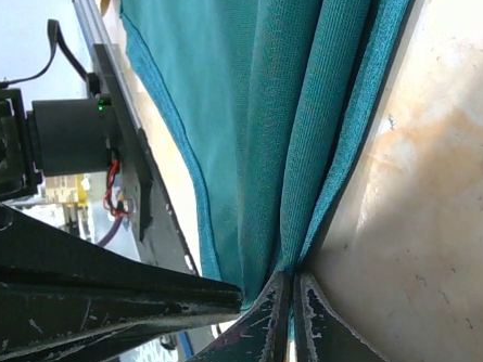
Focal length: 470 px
Q: how far till the fingertips are even with the cloth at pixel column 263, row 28
Report lengths in millimetres. Tell me briefly.
A: Looks like 30 mm.
Q: hand lined up w/ the cloth to within 29 mm?
A: No
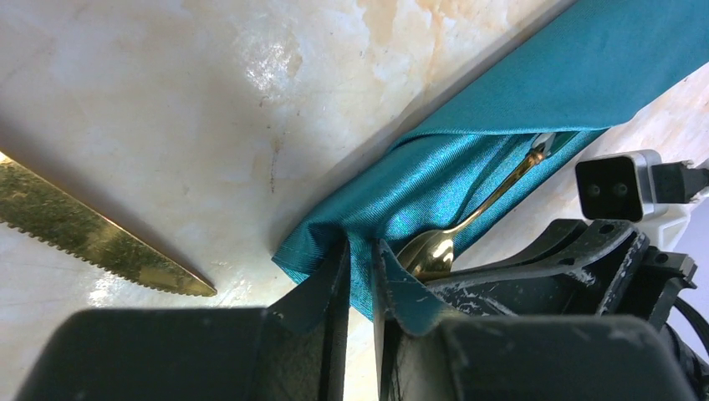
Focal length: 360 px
Q: hand lined up w/ the spoon to within 20 mm?
A: No
